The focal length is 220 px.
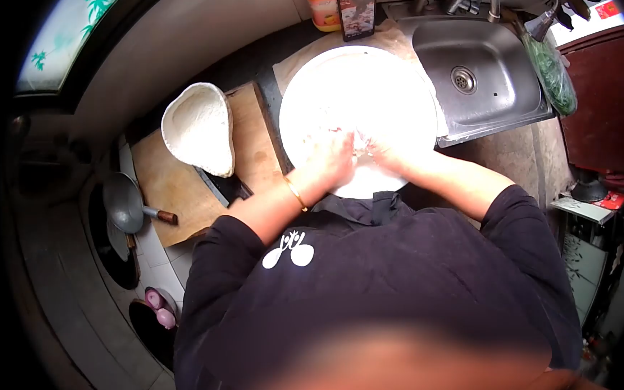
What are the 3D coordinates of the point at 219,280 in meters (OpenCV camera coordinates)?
(-0.109, 0.096, 0.226)

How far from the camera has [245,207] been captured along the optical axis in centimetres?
32.0

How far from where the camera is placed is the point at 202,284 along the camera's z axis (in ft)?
0.720

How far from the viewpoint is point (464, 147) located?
1.240m

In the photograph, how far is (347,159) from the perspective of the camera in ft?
1.222

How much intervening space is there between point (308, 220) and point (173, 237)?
17.81 inches

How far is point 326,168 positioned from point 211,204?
32.7cm

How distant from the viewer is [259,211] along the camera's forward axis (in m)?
0.310

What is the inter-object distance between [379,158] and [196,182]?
437 mm

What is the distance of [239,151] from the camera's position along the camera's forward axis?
472mm

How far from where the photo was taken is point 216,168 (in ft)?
1.396

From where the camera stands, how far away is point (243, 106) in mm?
454

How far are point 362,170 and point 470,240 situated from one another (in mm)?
306

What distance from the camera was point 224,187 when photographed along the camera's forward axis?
0.488m

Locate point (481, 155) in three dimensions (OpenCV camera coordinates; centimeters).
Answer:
(110.1, -26.6, 112.7)

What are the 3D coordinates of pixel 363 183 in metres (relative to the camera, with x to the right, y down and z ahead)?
(0.102, -0.023, 0.431)
